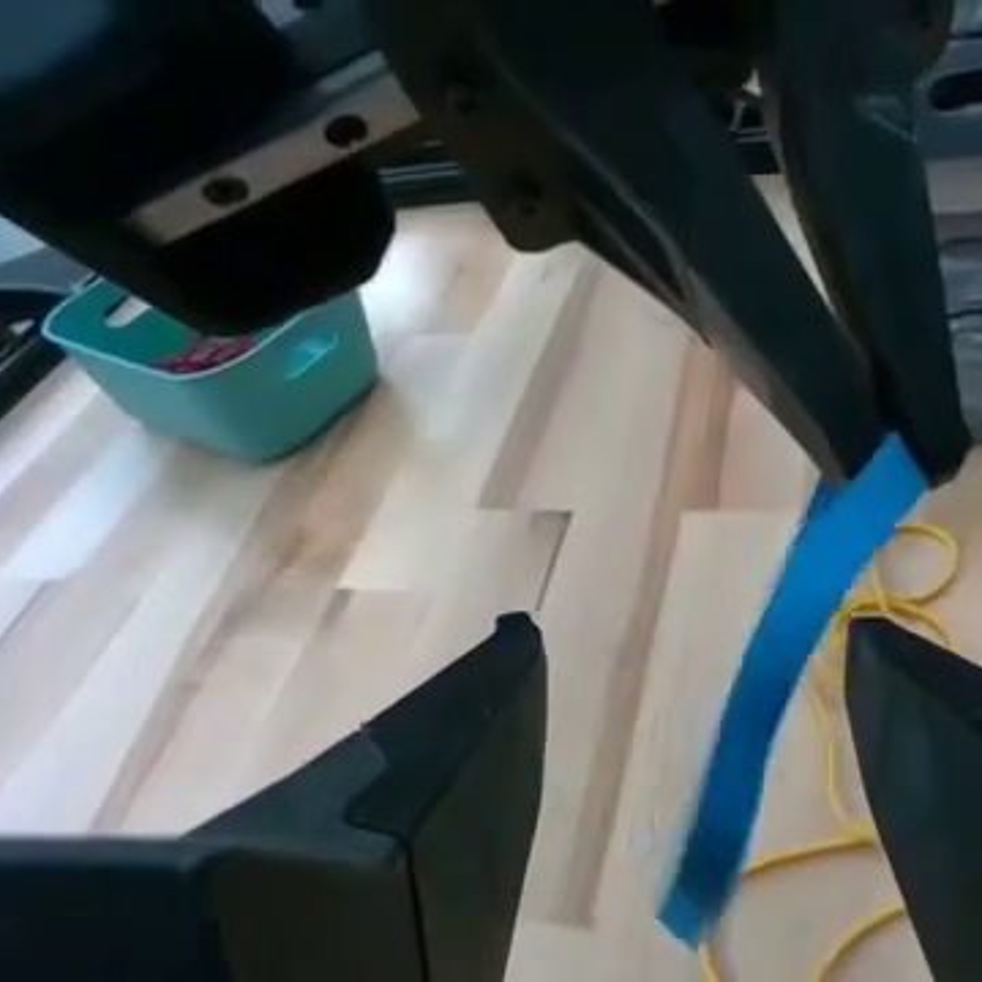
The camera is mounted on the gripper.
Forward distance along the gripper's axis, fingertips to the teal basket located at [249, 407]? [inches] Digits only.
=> 11.0
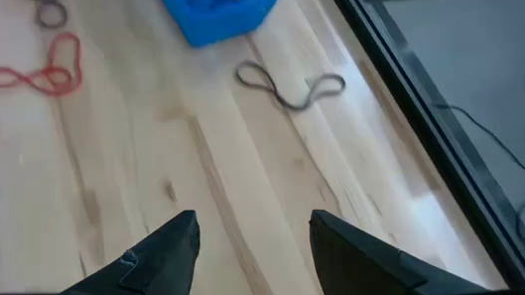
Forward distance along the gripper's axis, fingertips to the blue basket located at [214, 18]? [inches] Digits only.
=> 9.7
